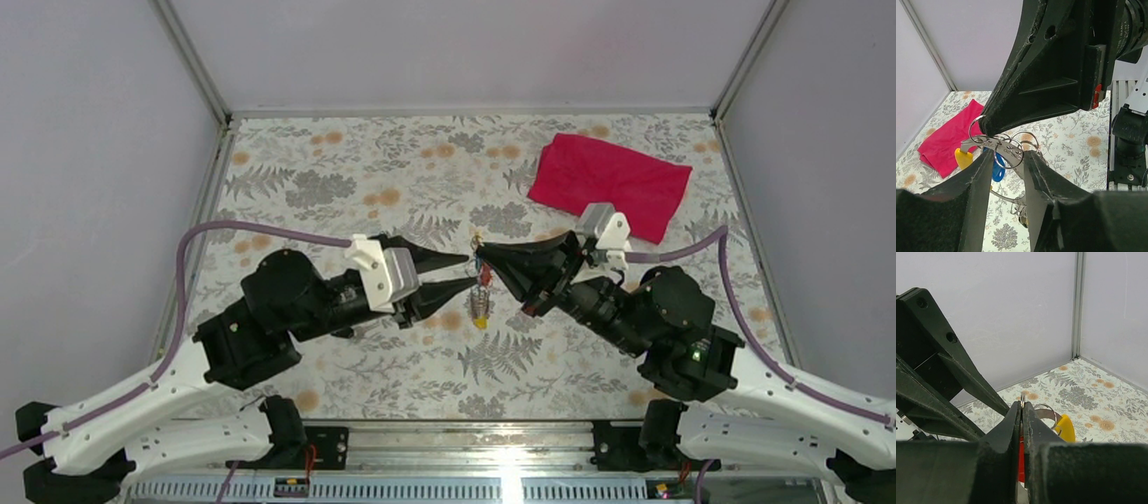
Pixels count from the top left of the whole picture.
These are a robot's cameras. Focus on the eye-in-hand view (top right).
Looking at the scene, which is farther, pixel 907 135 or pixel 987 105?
pixel 907 135

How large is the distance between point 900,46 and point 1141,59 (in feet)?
2.815

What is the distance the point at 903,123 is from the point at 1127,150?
2.546 ft

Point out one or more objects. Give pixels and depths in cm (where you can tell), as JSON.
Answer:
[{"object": "big red cloth", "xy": [950, 141], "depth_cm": 70.0}, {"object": "yellow tag", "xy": [963, 157]}, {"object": "blue tag", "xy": [999, 171]}, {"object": "keyring", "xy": [1000, 146]}]

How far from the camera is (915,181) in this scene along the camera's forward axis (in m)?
0.638

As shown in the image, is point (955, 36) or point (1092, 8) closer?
point (1092, 8)

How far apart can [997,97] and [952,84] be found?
935mm

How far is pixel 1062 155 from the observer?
0.591 metres

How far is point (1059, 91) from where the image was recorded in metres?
0.169

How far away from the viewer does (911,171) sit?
675 millimetres

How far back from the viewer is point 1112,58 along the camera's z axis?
0.153 metres

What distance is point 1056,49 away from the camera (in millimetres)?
150

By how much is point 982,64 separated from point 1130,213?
90.5cm

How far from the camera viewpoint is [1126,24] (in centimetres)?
16.3

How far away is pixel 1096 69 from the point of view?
148 mm

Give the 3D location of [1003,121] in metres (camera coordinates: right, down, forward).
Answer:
(-0.013, -0.003, 0.149)

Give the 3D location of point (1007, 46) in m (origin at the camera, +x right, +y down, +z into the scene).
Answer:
(-0.056, -0.303, 0.783)

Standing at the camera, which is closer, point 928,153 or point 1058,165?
point 1058,165
